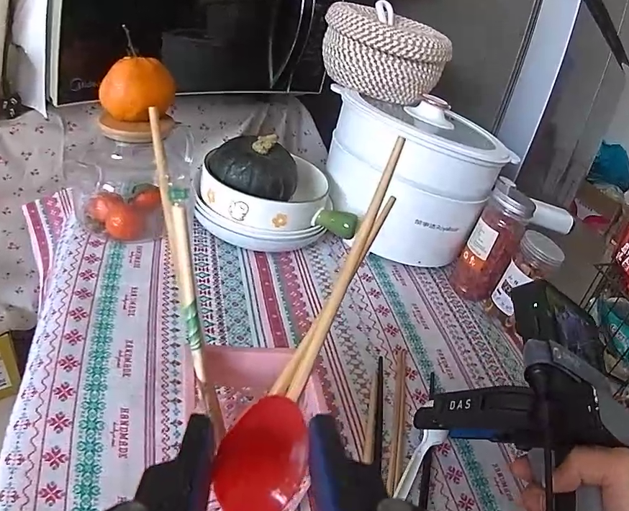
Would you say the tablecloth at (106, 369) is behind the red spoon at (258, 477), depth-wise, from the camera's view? yes
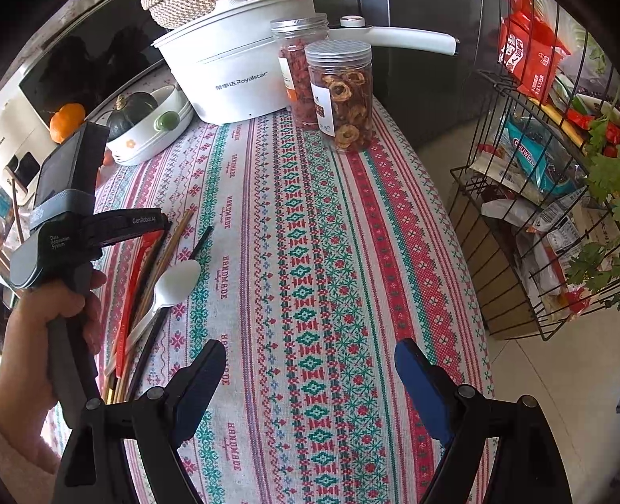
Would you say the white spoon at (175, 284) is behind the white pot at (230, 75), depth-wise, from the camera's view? no
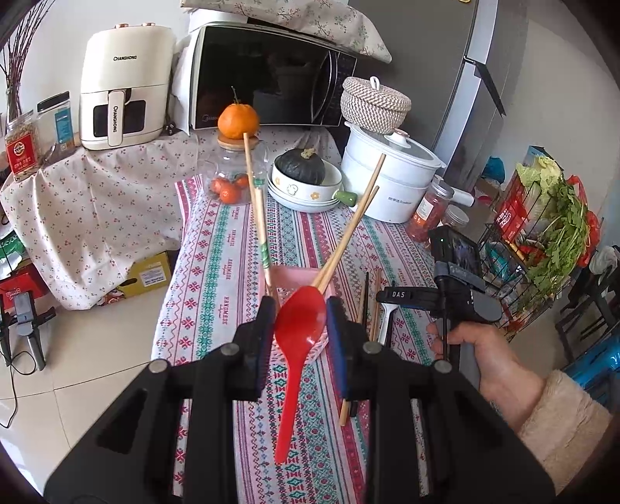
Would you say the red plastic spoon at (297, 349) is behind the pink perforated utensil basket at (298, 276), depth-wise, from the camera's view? no
